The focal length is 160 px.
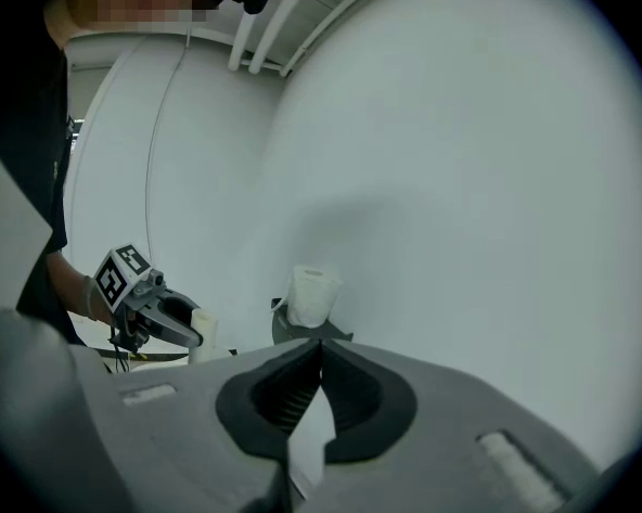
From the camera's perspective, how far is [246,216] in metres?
1.093

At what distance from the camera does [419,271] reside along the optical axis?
8.42 inches

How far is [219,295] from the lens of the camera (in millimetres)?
1019

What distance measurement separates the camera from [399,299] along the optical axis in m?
0.233

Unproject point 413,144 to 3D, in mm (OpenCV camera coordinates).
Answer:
(157, -188, 225)

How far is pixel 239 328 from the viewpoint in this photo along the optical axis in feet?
3.632

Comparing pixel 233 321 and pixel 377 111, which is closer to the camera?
pixel 377 111

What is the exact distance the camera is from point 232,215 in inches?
40.80

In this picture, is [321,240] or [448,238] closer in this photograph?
[448,238]

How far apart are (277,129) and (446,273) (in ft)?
3.930

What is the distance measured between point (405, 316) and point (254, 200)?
3.553 feet

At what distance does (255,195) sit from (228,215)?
0.769 feet

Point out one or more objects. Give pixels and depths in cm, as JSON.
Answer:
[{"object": "roll", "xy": [312, 293], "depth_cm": 30.6}]

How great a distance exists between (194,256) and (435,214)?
1208 millimetres

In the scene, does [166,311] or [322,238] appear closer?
[166,311]

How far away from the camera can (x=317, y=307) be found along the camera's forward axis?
0.312 meters

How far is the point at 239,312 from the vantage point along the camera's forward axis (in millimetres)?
1090

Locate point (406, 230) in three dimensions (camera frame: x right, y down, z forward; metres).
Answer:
(0.131, -0.040, 0.236)
